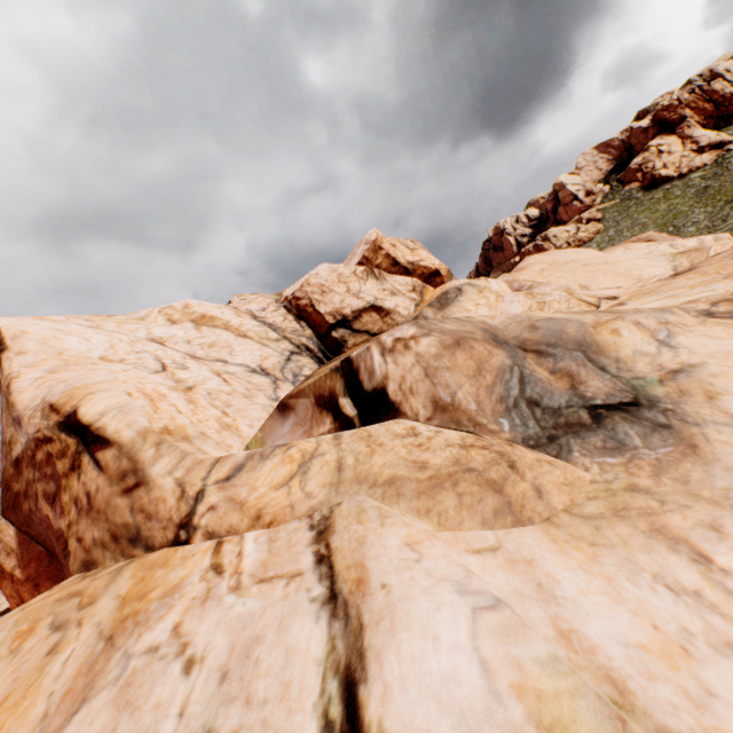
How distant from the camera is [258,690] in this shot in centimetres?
382

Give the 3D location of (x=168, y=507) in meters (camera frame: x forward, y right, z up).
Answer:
(7.24, -3.90, -2.79)

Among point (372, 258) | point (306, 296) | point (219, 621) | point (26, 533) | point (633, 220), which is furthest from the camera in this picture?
point (633, 220)

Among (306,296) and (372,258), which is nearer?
(306,296)

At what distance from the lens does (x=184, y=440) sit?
28.2 ft

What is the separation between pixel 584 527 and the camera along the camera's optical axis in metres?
6.30

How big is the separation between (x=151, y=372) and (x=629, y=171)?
86098mm

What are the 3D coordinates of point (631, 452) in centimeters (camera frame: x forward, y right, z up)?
(712, 515, -168)

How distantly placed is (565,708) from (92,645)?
5.96 metres

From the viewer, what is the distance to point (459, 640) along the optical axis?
3785 millimetres

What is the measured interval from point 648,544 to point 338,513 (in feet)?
16.3

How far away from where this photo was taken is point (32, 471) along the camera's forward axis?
905 centimetres

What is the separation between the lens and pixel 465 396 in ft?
29.1

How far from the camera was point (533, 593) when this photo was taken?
17.2ft

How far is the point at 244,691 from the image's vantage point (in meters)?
3.86

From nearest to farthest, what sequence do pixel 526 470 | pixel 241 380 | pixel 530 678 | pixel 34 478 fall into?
pixel 530 678 → pixel 526 470 → pixel 34 478 → pixel 241 380

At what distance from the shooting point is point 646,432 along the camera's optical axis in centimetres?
735

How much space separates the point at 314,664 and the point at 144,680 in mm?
2227

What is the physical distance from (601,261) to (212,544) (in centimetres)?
2816

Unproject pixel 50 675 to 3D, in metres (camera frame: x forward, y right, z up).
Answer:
(4.90, -4.22, -4.13)

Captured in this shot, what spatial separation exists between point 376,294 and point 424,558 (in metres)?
17.7

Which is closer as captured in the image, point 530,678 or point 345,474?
point 530,678
